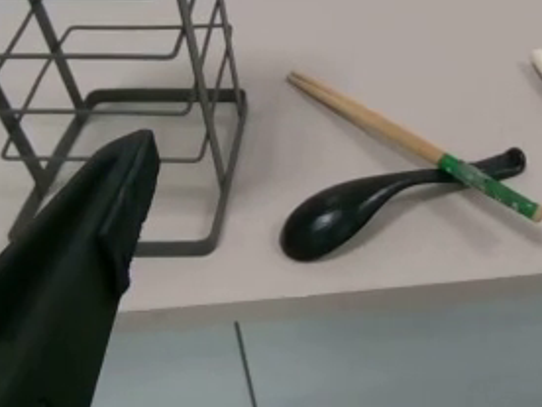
Operator: Compute the norm of the vector from the black spoon near (332, 219) to the spot at pixel (348, 278).
Robot: around 33 mm
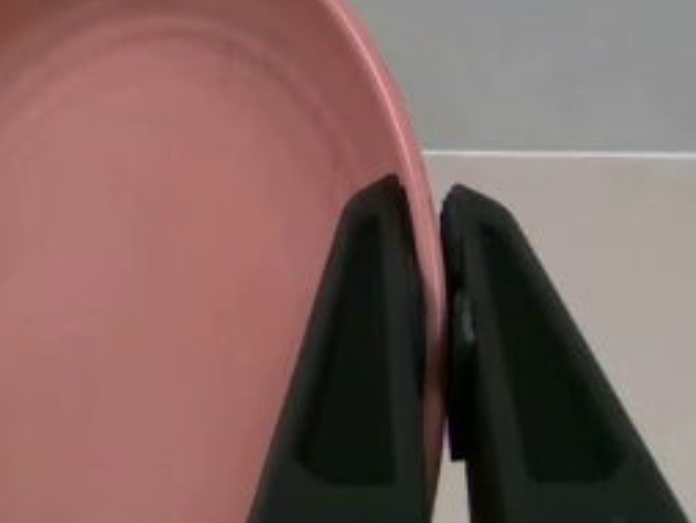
Operator: Compute the norm of the vector from the spot at pixel (356, 235) to the plate near (70, 317).
Robot: around 81 mm
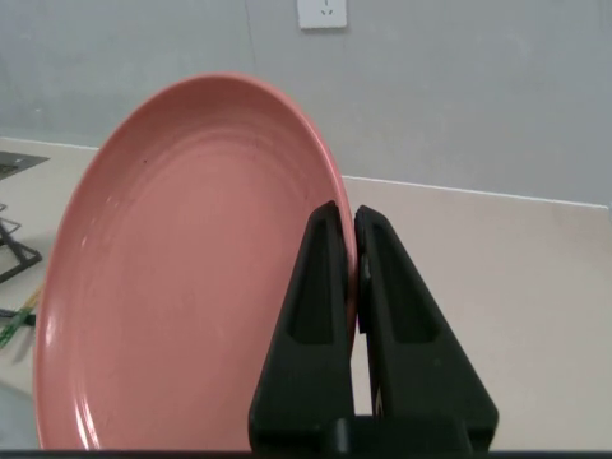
Operator: Compute the norm of the vector from the plate near (182, 255) to the spot at pixel (397, 366).
Robot: around 116 mm
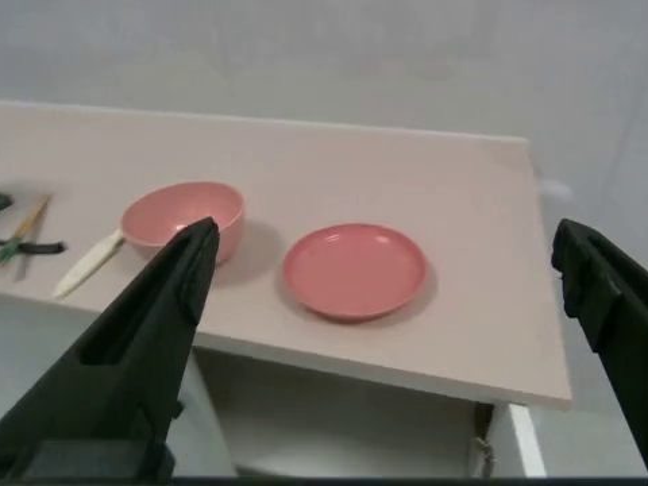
Operator: Compute the norm of the vector from the spot at pixel (529, 382) to the plate near (355, 270).
Robot: around 230 mm
